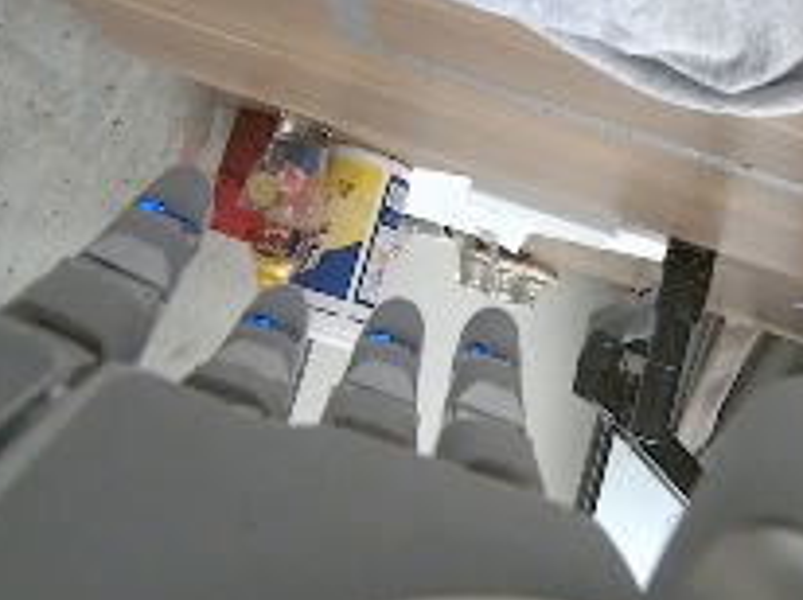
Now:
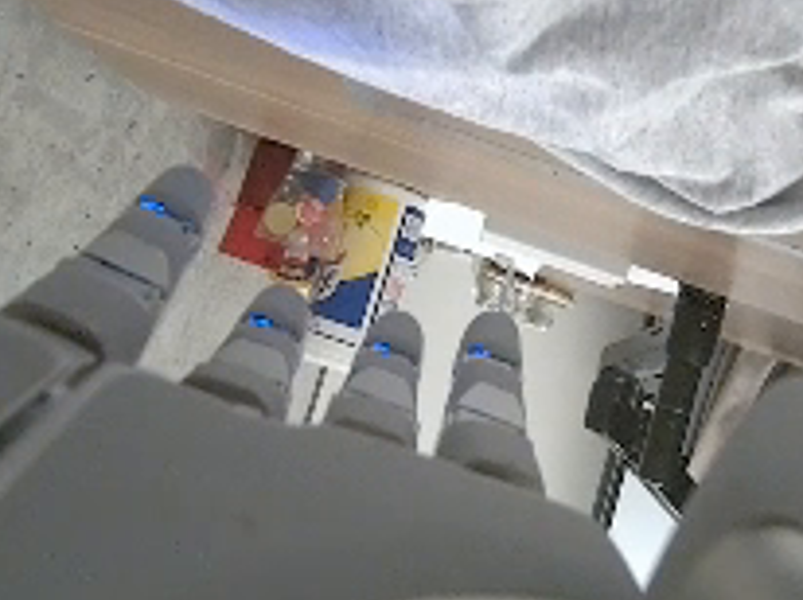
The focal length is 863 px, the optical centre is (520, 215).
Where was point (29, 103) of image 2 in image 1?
[5, 55]
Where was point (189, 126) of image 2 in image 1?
[169, 92]
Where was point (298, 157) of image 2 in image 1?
[280, 125]
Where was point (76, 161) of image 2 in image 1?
[55, 121]
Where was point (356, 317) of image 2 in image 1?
[343, 287]
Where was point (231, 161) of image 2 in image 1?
[212, 133]
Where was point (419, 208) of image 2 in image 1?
[403, 177]
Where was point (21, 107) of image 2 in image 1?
out of view
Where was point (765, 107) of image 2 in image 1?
out of view
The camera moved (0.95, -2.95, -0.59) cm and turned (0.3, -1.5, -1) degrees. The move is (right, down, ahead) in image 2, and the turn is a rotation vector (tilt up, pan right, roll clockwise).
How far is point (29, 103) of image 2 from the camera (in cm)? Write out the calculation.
Same point in image 1: (5, 55)
Lens distortion: small, but non-square pixels can throw off triangulation
Estimated depth ~ 57.8 cm
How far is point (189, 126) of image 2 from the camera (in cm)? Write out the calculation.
Same point in image 1: (169, 92)
Lens distortion: small, but non-square pixels can throw off triangulation
Estimated depth ~ 87.1 cm
